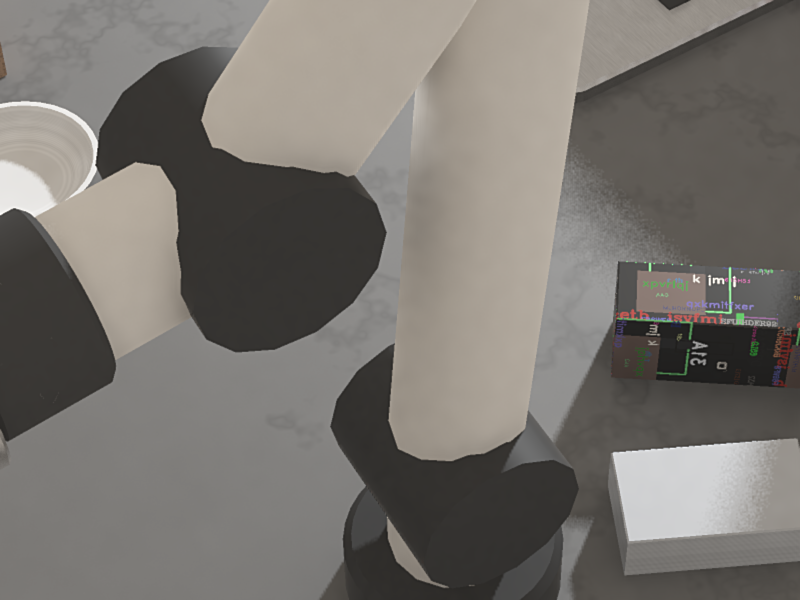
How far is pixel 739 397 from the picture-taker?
1087 millimetres

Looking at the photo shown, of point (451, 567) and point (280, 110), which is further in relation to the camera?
point (451, 567)

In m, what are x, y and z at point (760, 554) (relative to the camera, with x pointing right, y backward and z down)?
(0.166, -1.015, 0.117)

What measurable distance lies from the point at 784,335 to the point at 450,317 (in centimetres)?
27.0

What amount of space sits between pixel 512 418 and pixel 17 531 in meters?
0.274

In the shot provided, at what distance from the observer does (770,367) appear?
107.9 centimetres

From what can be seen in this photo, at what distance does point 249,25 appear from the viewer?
1273mm

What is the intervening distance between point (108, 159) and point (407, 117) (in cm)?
44.4

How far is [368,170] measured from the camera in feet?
3.920

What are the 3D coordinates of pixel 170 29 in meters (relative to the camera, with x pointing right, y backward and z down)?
(-0.132, -1.272, -0.156)

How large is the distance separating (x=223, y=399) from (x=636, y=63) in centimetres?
31.7

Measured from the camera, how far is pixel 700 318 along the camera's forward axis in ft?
3.483

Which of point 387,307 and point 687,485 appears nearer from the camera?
point 687,485

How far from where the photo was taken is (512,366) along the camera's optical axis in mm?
874

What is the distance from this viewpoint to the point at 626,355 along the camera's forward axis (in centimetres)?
108.2

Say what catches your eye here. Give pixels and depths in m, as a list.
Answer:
- block (706, 506): 1.011 m

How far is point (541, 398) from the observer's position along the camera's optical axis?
1.089m

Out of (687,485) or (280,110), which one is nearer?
(280,110)
